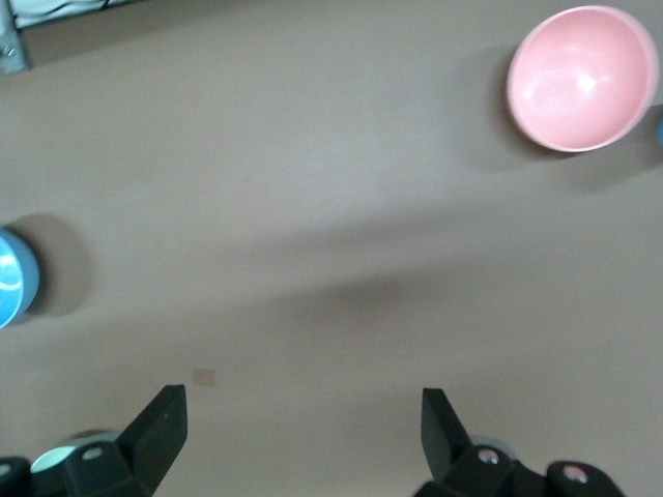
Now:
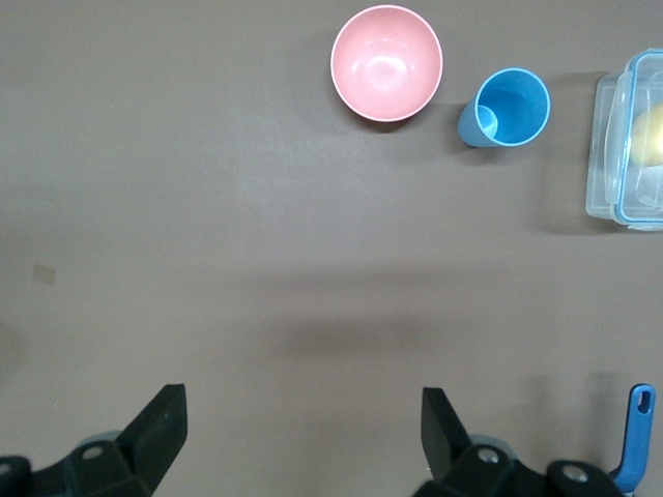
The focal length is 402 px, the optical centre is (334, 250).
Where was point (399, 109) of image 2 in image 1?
[592, 134]
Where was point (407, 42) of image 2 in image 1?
[595, 49]
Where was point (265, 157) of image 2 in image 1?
[429, 212]
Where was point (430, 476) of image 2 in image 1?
on the gripper
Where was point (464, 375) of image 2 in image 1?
out of view
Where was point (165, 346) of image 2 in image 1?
[343, 434]
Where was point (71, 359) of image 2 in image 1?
[245, 460]
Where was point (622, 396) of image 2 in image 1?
out of view
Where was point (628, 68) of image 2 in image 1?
out of view
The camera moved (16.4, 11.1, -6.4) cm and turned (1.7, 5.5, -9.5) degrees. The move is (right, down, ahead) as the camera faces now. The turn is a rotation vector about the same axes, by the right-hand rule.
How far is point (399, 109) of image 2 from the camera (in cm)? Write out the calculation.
Same point in image 1: (592, 134)
Lens distortion: small
Corrected for the turn = (592, 134) rotated by (-1.7, -5.5, 9.5) degrees = (553, 191)
Disparity in x = 553 − 399 = 154 px
Pixels from centre = 553 − 334 = 219 px
Depth = (focal length × move right − pixels from centre × move ahead) ÷ disparity = (402 × 16.4 − 219 × (-6.4)) ÷ 154 = (6592.8 − (-1401.6)) ÷ 154 = 7994.4 ÷ 154 = 51.9 cm
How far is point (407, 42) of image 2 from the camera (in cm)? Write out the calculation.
Same point in image 1: (595, 49)
Lens distortion: small
Corrected for the turn = (595, 49) rotated by (-1.7, -5.5, 9.5) degrees = (567, 114)
Disparity in x = 567 − 407 = 160 px
Pixels from centre = 567 − 334 = 233 px
Depth = (focal length × move right − pixels from centre × move ahead) ÷ disparity = (402 × 16.4 − 233 × (-6.4)) ÷ 160 = (6592.8 − (-1491.2)) ÷ 160 = 8084 ÷ 160 = 50.5 cm
